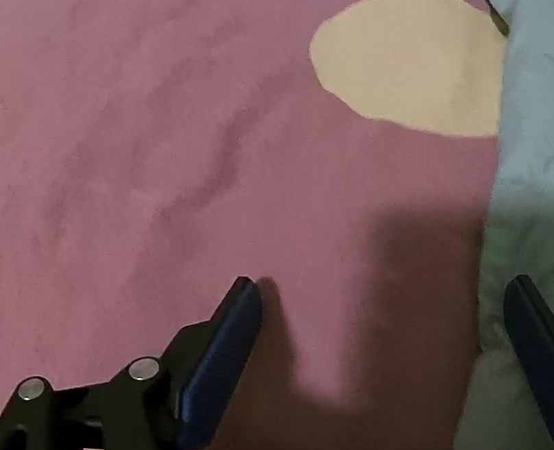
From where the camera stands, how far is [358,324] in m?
0.12

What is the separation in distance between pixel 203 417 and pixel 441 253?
0.09 metres

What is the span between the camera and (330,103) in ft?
0.52

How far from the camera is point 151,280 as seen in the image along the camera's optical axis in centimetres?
13.9

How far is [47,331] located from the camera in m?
0.14

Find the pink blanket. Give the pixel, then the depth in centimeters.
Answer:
(110, 111), 17.2 centimeters

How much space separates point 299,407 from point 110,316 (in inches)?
2.72

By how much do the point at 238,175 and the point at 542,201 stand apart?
104mm

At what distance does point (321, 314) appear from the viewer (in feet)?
0.41

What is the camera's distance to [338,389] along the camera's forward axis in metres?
0.12

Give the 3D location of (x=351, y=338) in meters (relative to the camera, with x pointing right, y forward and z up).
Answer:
(0.021, 0.122, -0.034)

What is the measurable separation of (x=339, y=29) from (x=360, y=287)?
0.12 metres

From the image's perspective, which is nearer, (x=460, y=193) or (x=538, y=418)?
(x=538, y=418)

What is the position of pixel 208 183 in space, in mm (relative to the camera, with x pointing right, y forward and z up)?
(-25, 151, 14)

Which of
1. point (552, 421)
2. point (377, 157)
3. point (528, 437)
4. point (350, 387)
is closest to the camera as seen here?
point (552, 421)

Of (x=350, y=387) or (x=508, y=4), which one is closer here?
(x=350, y=387)

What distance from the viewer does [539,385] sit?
0.07 meters

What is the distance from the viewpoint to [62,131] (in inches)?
6.75
